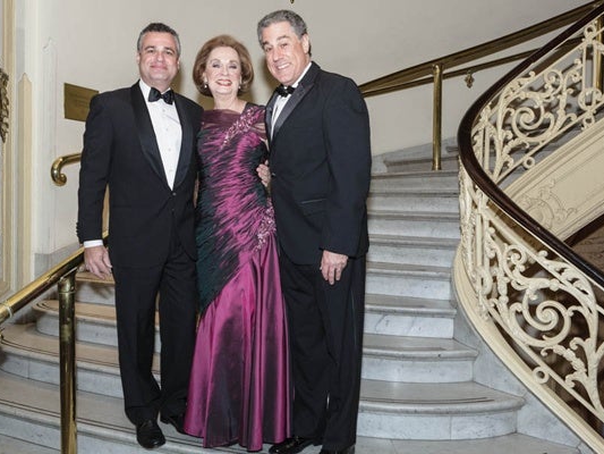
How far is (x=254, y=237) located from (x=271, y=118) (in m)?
0.44

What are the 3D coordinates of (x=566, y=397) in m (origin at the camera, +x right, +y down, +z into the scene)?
(1.98, 1.28, 4.62)

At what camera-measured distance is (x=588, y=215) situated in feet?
11.4

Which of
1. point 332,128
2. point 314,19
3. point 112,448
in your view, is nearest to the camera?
point 332,128

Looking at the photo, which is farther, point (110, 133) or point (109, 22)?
point (109, 22)

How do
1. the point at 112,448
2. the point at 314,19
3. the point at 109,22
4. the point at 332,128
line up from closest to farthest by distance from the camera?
1. the point at 332,128
2. the point at 112,448
3. the point at 109,22
4. the point at 314,19

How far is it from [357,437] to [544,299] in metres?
1.81

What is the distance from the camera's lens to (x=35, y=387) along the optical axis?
10.1 ft

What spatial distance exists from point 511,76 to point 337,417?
212 cm

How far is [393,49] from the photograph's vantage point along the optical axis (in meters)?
5.47

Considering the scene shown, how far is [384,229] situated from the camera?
403 centimetres

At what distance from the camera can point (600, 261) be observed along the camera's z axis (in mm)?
4432

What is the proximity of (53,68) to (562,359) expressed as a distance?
3907 mm

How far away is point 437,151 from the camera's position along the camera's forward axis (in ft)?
15.1

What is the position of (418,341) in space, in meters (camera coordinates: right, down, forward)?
(0.57, 0.55, 3.01)

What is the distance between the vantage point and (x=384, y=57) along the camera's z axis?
5.44 meters

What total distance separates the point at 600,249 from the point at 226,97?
10.7 feet

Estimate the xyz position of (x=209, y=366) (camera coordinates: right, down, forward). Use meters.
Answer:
(-0.35, 0.52, 2.32)

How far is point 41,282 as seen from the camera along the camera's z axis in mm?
2162

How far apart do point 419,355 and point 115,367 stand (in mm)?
1436

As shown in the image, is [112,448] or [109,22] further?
[109,22]

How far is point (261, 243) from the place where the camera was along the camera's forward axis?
2.32 metres

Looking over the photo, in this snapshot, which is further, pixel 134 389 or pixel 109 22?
pixel 109 22
